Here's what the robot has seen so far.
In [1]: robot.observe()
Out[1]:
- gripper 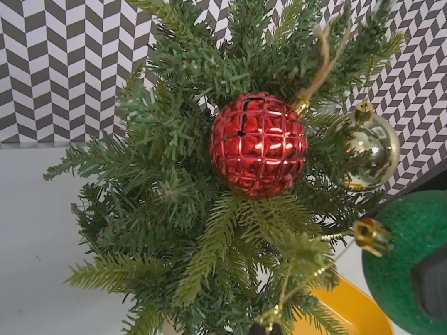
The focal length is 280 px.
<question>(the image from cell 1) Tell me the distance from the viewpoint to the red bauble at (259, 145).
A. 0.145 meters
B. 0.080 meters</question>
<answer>A</answer>
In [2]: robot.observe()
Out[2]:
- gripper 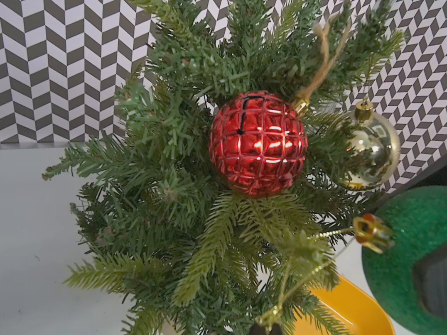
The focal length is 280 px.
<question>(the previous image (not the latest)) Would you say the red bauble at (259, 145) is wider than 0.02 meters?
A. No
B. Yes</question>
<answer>B</answer>
